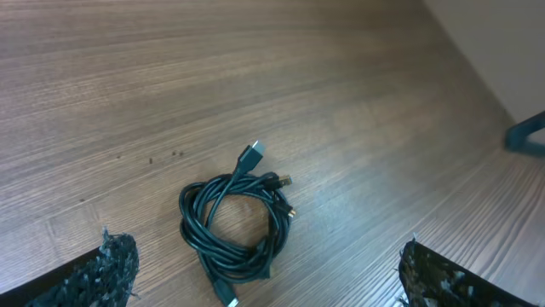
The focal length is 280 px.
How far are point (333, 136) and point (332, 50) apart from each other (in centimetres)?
19.0

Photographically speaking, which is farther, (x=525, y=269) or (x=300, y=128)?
(x=525, y=269)

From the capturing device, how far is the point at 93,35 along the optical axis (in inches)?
13.57

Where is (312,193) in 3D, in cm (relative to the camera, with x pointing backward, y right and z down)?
(-38.0, 5.5, 5.3)

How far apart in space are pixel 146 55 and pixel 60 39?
95 millimetres

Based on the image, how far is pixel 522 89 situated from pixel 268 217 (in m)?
0.75

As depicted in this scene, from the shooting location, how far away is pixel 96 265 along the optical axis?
73mm

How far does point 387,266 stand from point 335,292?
0.09 meters

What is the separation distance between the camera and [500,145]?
25.07 inches

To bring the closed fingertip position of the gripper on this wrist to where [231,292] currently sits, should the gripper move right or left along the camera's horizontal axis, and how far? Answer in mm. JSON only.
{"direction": "left", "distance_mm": 42}

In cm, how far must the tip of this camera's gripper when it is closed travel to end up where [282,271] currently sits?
24.8

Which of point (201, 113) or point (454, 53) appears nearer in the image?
point (201, 113)

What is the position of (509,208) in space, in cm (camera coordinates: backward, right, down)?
(-55.1, 47.7, 10.9)

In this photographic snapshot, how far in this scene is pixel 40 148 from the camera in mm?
274

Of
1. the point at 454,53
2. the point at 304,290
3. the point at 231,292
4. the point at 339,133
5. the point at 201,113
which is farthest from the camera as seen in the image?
the point at 454,53

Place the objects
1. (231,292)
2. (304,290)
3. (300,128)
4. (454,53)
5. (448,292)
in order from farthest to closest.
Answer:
1. (454,53)
2. (300,128)
3. (304,290)
4. (231,292)
5. (448,292)

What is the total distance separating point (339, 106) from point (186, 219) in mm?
315

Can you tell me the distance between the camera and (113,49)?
0.35m

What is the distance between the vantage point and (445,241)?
443 millimetres

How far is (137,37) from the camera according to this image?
36.8 centimetres

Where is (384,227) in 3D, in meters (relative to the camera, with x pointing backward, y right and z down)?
(-0.405, 0.164, 0.107)

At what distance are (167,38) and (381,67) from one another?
0.41 meters

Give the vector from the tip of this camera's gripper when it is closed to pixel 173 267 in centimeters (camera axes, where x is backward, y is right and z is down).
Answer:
(-18.3, -10.0, 8.1)

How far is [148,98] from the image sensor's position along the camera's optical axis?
1.117 feet

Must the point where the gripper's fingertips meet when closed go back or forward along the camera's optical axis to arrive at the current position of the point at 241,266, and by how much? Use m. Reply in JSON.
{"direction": "forward", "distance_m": 0.188}

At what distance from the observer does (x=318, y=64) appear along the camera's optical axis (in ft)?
1.61

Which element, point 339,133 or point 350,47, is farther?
point 350,47
